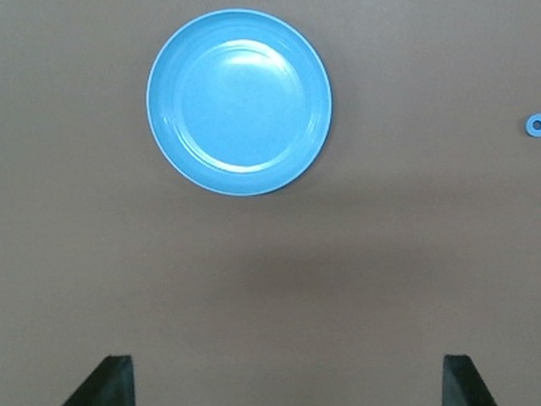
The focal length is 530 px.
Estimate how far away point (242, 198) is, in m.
0.599
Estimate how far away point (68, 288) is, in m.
0.621
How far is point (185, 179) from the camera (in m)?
0.596
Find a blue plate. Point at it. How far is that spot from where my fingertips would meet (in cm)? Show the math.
Where the fingertips would meet: at (290, 366), depth ≈ 16.4 cm
Blue plate: at (240, 88), depth ≈ 57.3 cm
Forward = object depth - fingertip depth = 57.3 - 16.4 = 40.9 cm
Right of the fingertips ≈ -8.1 cm
Down from the fingertips ≈ -14.9 cm
Straight-line distance = sqrt(forward^2 + right^2 + down^2) = sqrt(40.9^2 + (-8.1)^2 + (-14.9)^2) = 44.3 cm
